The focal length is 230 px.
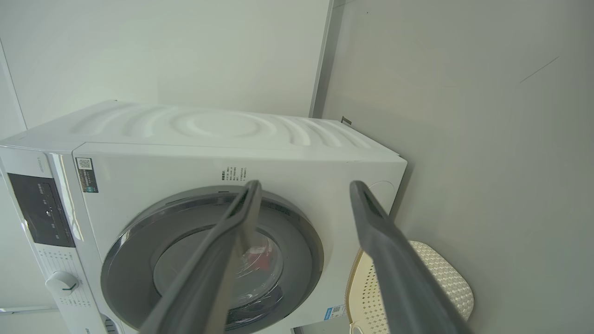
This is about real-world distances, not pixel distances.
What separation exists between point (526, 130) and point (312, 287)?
53.5 centimetres

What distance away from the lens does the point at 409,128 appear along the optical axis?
0.583 m

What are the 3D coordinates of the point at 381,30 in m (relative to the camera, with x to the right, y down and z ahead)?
(0.265, -0.421, 0.708)

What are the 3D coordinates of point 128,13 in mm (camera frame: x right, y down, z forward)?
(-540, -485, 704)

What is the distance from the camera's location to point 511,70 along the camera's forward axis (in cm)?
36.7

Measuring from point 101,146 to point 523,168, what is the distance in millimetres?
683

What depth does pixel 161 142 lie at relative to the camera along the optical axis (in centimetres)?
41.1

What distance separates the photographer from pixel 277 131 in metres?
0.580

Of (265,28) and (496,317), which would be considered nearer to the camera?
(496,317)

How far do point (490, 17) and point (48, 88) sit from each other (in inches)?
48.41

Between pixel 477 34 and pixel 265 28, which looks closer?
pixel 477 34

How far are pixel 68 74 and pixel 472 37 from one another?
3.748ft

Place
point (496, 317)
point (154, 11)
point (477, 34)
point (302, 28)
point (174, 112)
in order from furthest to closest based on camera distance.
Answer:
point (302, 28)
point (154, 11)
point (174, 112)
point (477, 34)
point (496, 317)

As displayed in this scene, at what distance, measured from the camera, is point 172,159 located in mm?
380

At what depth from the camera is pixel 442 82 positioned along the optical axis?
49.7cm

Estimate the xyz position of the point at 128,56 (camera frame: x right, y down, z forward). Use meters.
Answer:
(-0.572, -0.367, 0.753)

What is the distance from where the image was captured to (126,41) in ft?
2.411

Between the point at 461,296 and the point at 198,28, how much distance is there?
1.016m

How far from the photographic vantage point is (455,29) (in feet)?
1.549

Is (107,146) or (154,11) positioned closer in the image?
(107,146)

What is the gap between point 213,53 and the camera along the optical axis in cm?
82.3

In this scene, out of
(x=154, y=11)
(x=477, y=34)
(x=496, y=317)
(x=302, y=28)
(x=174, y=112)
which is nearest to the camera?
(x=496, y=317)

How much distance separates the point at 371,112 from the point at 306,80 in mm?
362
